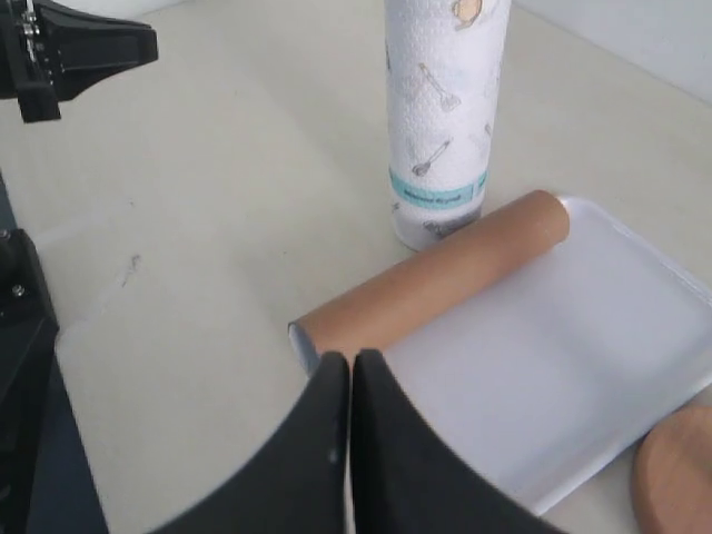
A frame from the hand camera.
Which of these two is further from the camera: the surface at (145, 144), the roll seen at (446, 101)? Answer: the surface at (145, 144)
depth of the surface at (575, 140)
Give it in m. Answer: about 0.595 meters
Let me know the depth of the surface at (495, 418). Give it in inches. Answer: about 15.3 inches
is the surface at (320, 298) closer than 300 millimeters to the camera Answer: no
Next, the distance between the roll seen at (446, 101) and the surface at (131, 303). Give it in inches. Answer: about 12.2 inches
